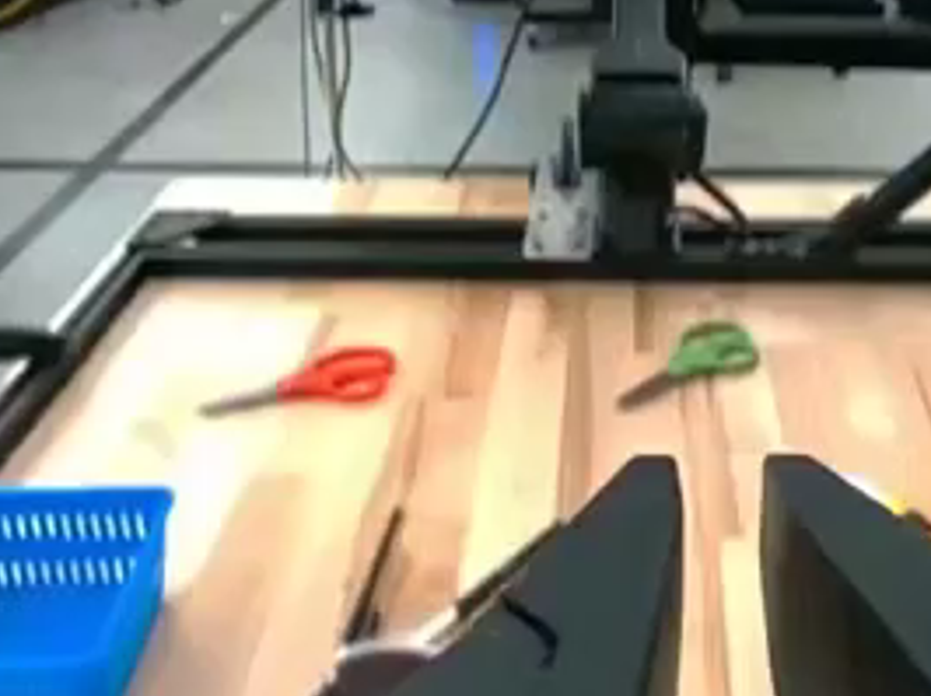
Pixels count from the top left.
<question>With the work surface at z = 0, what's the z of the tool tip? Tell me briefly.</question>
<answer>The tips are 34.0 centimeters up.</answer>
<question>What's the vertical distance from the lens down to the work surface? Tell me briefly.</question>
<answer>It's 41.3 centimeters up.</answer>
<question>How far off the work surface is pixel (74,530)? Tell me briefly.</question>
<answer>It's 4.1 centimeters up.</answer>
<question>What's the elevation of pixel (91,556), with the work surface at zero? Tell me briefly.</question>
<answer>It's 2.6 centimeters up.</answer>
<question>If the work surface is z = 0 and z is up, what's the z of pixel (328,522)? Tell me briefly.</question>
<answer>Its height is 0.0 centimeters.</answer>
